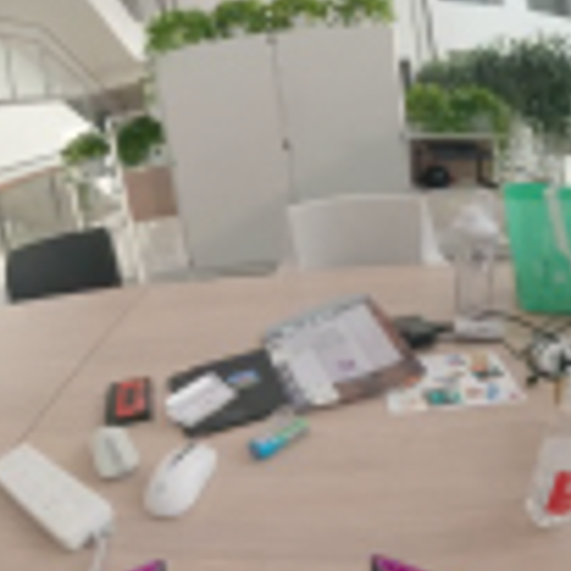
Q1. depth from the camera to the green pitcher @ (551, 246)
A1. 87.7 cm

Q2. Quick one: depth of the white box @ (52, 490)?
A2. 49.8 cm

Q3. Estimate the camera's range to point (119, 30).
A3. 519.7 cm

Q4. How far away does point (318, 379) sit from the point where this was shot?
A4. 72.2 cm

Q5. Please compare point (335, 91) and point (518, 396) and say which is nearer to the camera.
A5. point (518, 396)

